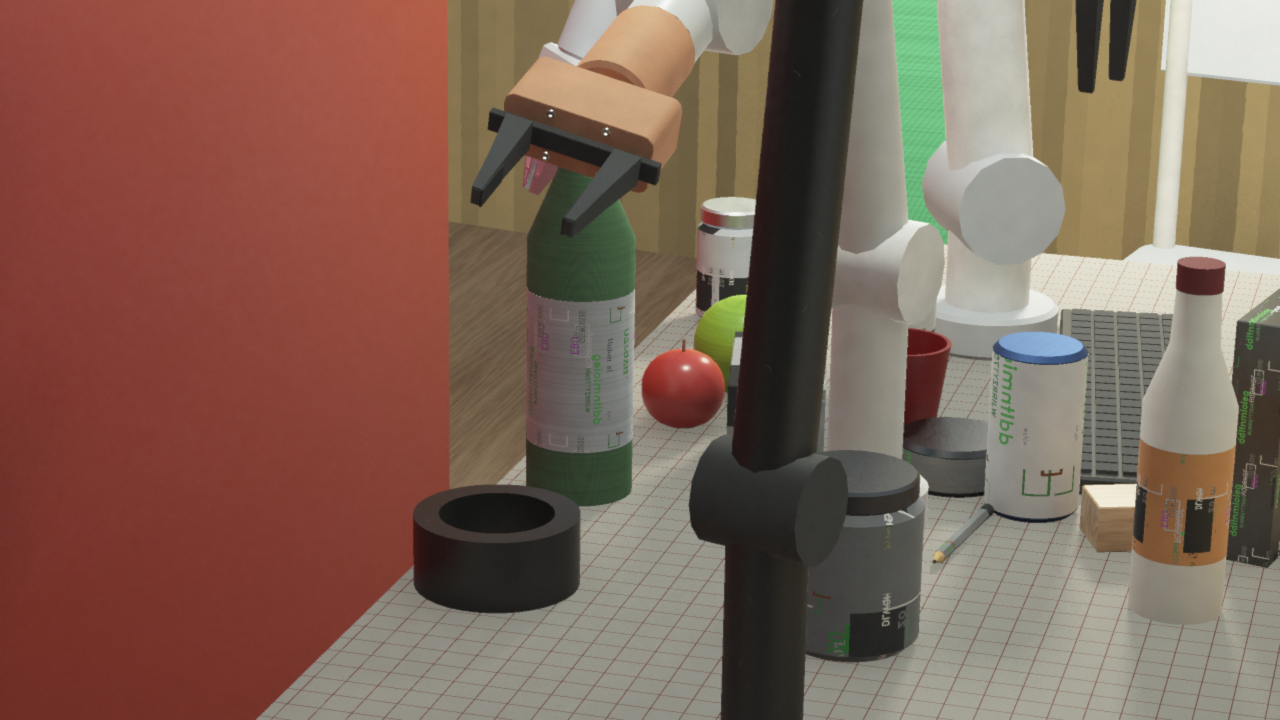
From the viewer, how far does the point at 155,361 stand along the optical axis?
7.263 feet

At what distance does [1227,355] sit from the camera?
7.735 feet

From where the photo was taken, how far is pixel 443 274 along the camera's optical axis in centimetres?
283.9

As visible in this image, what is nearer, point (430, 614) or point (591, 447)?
point (430, 614)

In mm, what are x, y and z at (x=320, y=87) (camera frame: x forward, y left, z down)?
(2481, 281, -239)

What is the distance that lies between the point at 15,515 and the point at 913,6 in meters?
1.712

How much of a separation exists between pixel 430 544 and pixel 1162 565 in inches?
18.34

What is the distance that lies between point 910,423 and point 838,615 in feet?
1.214

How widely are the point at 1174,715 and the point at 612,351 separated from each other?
49.5 centimetres

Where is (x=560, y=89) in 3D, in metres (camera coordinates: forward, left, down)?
(1.604, 0.045, -0.154)

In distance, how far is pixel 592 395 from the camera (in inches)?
77.33

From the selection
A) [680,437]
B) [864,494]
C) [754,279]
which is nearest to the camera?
[754,279]

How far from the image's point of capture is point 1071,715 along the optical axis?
1.665m

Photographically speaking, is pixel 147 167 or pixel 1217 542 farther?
pixel 147 167

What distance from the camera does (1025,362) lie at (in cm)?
193.5

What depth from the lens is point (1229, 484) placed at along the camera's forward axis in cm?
178.6

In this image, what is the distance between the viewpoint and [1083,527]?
1950 millimetres
